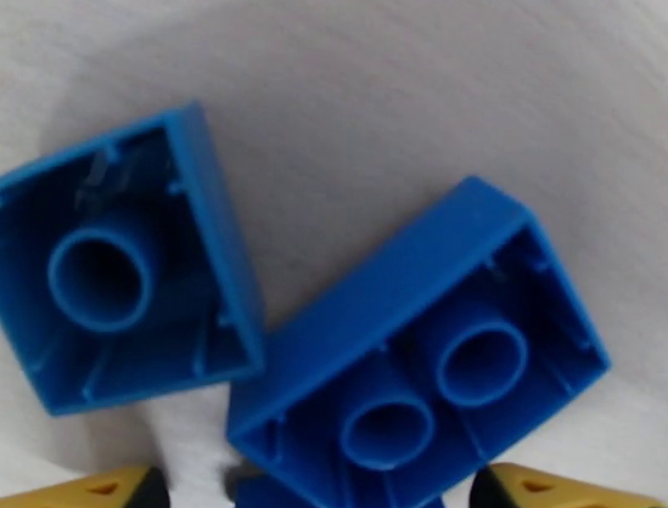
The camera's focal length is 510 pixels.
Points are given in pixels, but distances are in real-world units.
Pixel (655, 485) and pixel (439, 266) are 12.5 centimetres apart.
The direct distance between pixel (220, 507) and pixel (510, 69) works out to 9.8 centimetres.
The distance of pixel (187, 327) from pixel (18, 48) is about 4.9 centimetres.
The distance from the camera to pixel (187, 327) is 6.8 centimetres.
